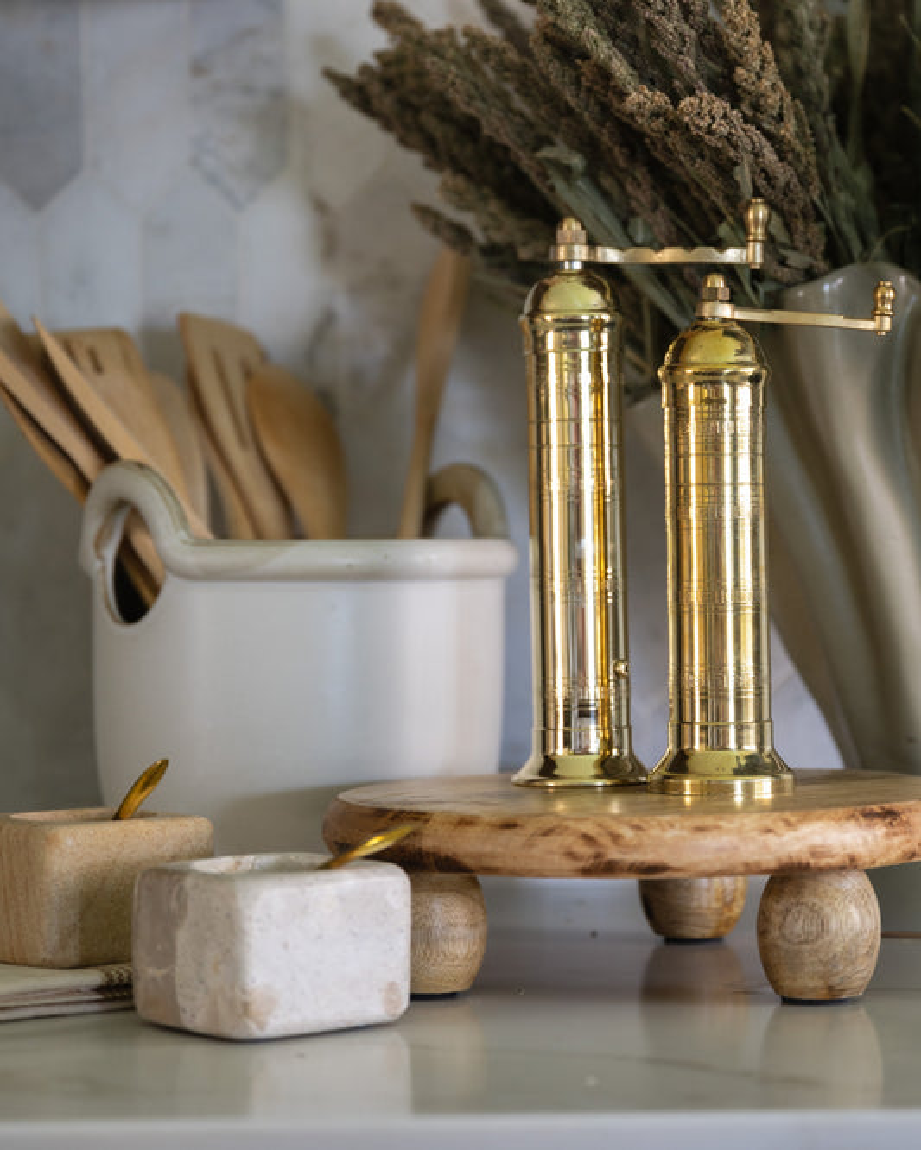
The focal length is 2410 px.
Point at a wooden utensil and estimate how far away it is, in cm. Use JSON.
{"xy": [432, 372], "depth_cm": 120.1}
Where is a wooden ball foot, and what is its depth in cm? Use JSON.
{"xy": [819, 935], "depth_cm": 88.1}
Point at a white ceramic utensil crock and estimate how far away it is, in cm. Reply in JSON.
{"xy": [291, 663], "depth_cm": 102.5}
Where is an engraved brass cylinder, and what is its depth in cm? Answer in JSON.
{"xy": [578, 536], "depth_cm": 96.1}
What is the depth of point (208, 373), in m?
1.19
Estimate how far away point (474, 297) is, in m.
1.24
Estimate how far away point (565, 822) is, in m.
0.86
